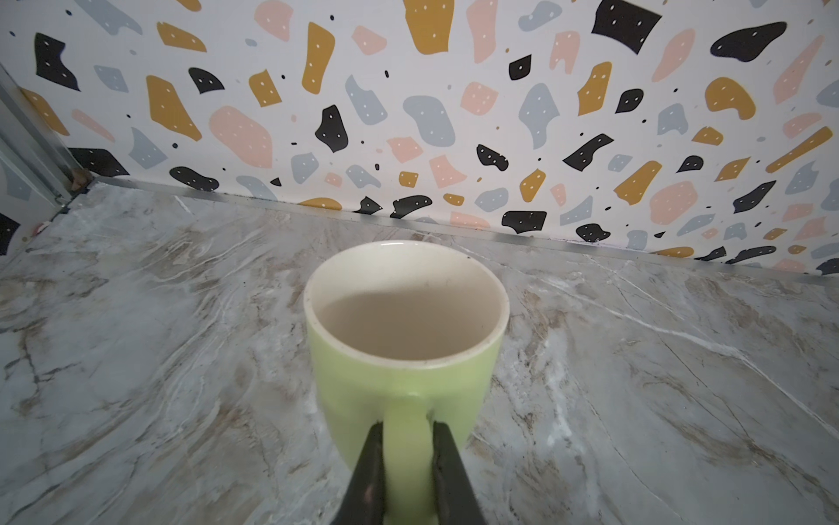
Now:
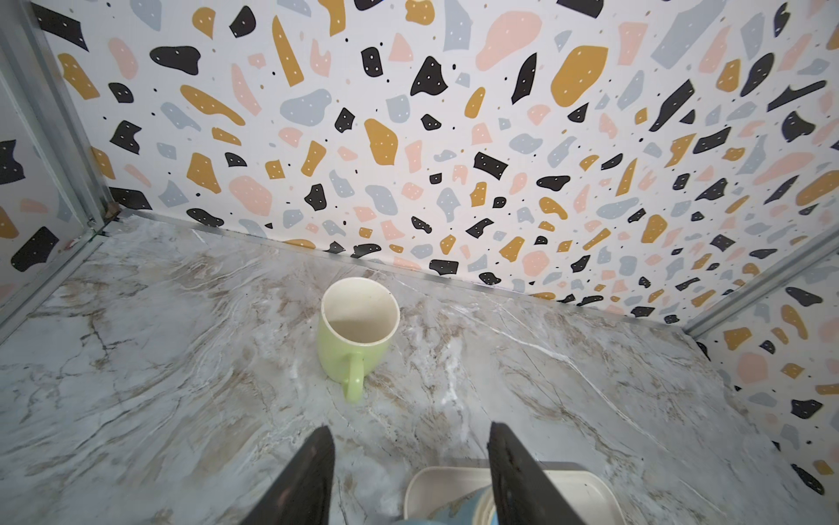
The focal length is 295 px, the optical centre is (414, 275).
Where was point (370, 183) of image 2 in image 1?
[410, 93]
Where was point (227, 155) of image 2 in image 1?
[192, 73]
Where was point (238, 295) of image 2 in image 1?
[232, 284]
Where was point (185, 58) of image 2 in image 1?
out of view
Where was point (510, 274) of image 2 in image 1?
[626, 225]
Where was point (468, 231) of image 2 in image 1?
[567, 161]
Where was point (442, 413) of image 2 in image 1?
[551, 463]
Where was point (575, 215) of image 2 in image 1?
[771, 108]
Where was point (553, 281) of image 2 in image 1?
[696, 229]
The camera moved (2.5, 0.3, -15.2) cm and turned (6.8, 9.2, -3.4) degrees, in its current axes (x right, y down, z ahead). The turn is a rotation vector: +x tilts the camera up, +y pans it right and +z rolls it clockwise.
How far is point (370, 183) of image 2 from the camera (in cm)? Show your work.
Match in image 1: (410, 93)
Lens distortion: small, but non-square pixels can throw off triangulation
Depth by eye ≈ 43.9 cm
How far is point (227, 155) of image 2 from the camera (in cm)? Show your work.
Match in image 1: (192, 73)
Lens distortion: small, but non-square pixels can throw off triangulation
Depth by eye ≈ 39.7 cm
